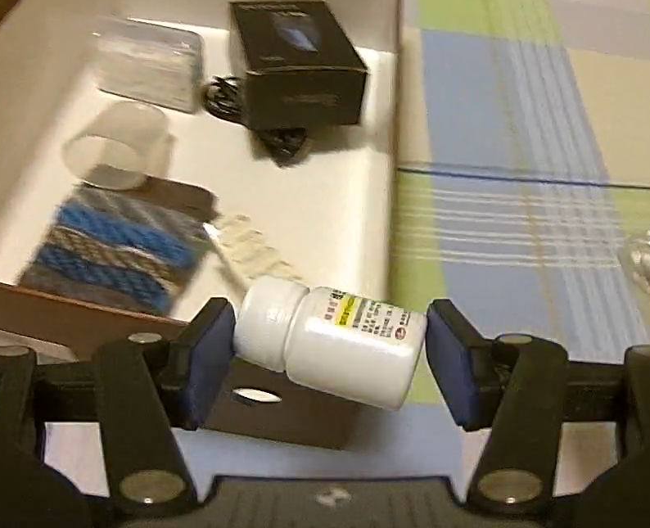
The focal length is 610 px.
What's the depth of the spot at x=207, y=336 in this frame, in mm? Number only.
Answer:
127
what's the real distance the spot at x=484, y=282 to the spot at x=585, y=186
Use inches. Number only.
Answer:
5.1
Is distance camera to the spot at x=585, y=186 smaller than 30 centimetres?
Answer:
no
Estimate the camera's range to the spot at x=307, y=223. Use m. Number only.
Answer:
0.386
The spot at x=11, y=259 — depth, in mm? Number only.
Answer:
345
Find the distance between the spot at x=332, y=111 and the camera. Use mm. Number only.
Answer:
387
